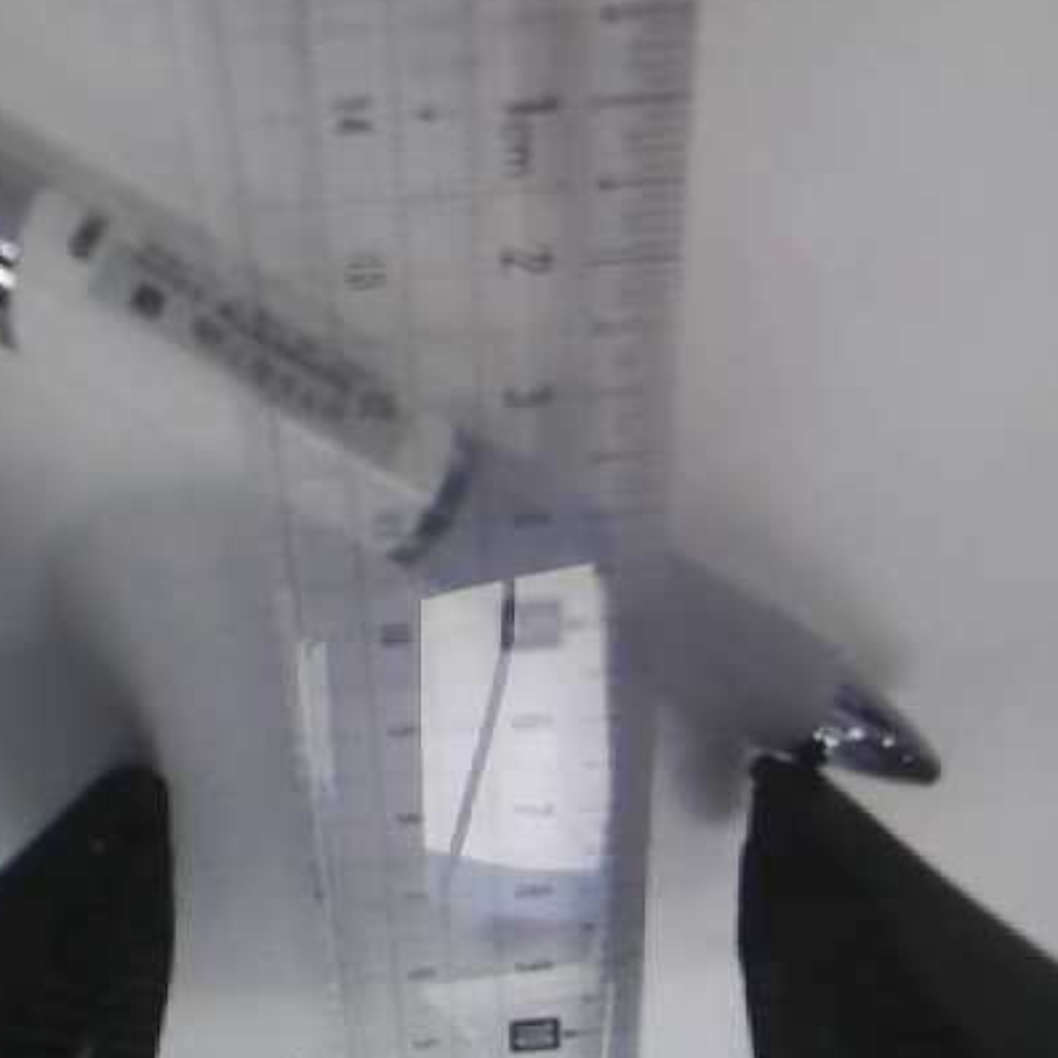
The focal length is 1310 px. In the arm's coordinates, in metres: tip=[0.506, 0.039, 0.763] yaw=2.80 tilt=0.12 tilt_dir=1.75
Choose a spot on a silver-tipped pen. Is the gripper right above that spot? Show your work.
Silver-tipped pen: at (217, 321)
Going straight down, the gripper lands at: (453, 852)
Offset right in the picture ≈ -0.017 m
Offset up in the picture ≈ 0.053 m
Picture right, in the arm's axes = (cos(yaw), sin(yaw)) = (cos(2.80), sin(2.80)) = (-0.942, 0.335)
Picture up, in the arm's axes = (-sin(yaw), cos(yaw)) = (-0.335, -0.942)
Move = offset right × picture right + offset up × picture up = -0.017 × (-0.942, 0.335) + 0.053 × (-0.335, -0.942) = (-0.002, -0.056) m
Goal = tip + move = (0.506, 0.039) + (-0.002, -0.056) = (0.504, -0.017) m
Length of the move = √((-0.002)² + (-0.056)²) = 0.056 m
Lined up (within 0.02 m)? 0.056 ≥ 0.02, so no
